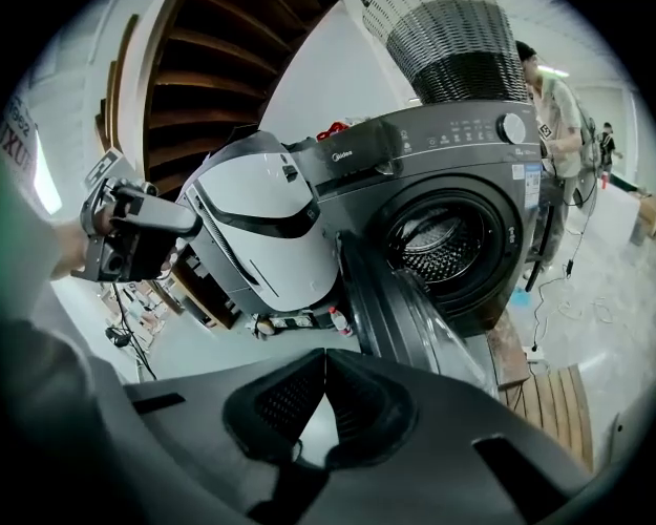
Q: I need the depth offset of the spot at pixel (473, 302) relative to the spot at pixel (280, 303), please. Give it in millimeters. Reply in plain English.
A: My estimate is -366 millimetres.
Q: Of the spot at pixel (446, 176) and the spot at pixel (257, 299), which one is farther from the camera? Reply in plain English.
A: Probably the spot at pixel (257, 299).
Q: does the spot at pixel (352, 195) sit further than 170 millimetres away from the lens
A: yes
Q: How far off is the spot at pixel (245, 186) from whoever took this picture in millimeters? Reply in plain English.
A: It's about 541 millimetres away.
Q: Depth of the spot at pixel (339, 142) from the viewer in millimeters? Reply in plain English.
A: Roughly 299 millimetres from the viewpoint.
